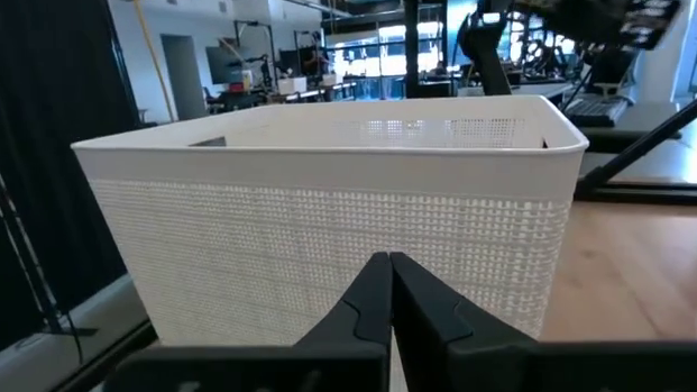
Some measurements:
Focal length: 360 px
| the spot at pixel (264, 163) compared to the spot at pixel (121, 88), nearer | spot at pixel (264, 163) |
| the spot at pixel (174, 28) camera range (mm) | 3585 |
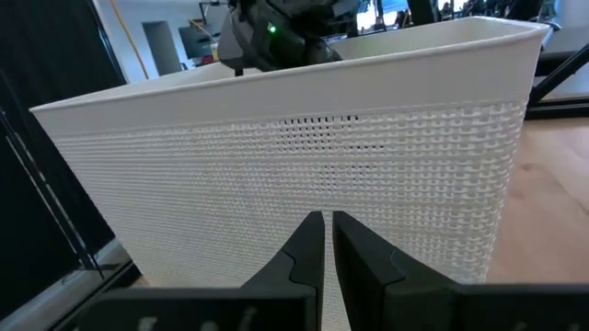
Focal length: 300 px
| the spot at pixel (262, 38) compared to the spot at pixel (35, 245), nearer | spot at pixel (262, 38) |
| the spot at pixel (105, 198) camera range (mm) | 269 |
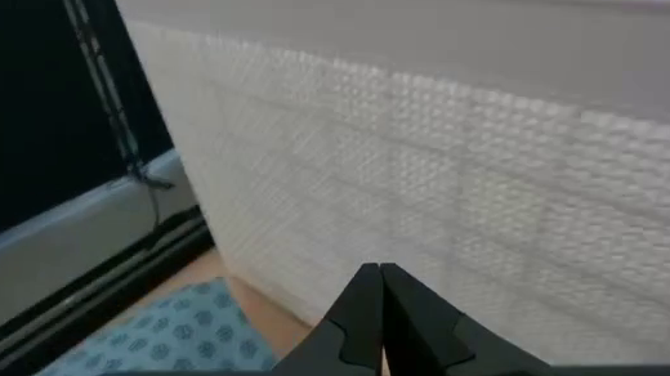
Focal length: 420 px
| the spot at pixel (1, 22) compared to the spot at pixel (463, 37), nearer | spot at pixel (463, 37) |
| the spot at pixel (584, 54) camera range (mm) | 101 |
